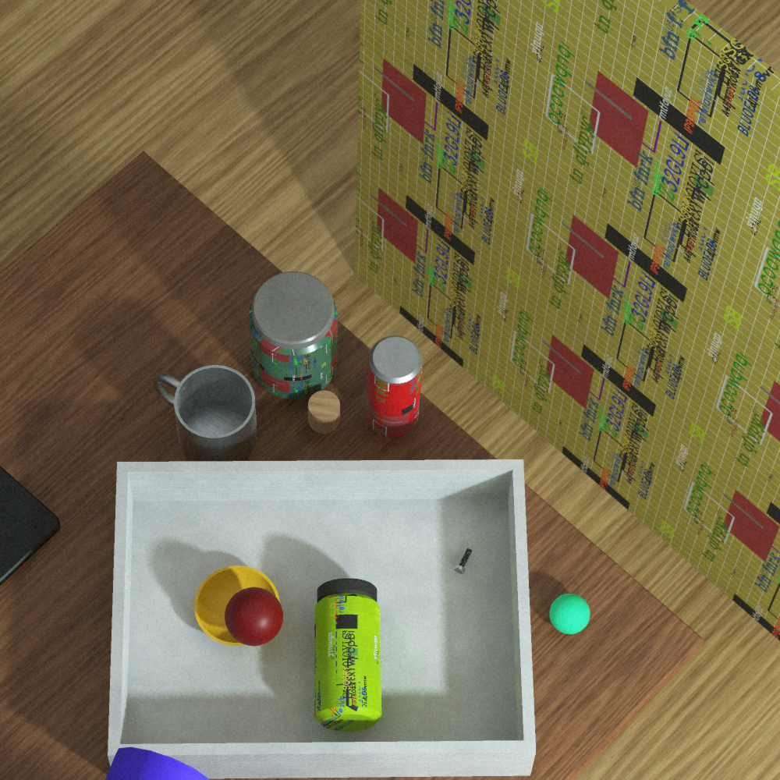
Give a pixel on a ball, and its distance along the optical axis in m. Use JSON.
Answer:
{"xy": [253, 616], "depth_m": 2.475}

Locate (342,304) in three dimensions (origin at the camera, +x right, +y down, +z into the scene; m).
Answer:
(-0.065, -0.117, 3.561)

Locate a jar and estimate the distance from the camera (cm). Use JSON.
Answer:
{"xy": [347, 655], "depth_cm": 247.0}

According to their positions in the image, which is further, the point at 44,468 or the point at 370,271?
the point at 370,271

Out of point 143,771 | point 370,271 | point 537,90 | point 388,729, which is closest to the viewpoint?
point 143,771

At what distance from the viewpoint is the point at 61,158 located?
3.652 meters

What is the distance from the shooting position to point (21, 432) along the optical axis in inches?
103.83

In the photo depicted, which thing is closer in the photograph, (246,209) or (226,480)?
(226,480)

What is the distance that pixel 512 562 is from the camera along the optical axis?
255.5 cm

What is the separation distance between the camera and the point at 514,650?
2.540 m

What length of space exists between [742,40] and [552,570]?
1.410 metres

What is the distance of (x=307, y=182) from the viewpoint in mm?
3644

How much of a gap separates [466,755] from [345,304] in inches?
48.32

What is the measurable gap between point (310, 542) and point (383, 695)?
0.176 metres

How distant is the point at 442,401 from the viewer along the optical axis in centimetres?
350.0

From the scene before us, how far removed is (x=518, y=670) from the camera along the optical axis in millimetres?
2492

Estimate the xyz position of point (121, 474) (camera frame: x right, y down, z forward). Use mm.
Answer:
(-263, 83, 2538)

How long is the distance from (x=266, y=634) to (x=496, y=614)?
237 millimetres

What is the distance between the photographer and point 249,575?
100.65 inches
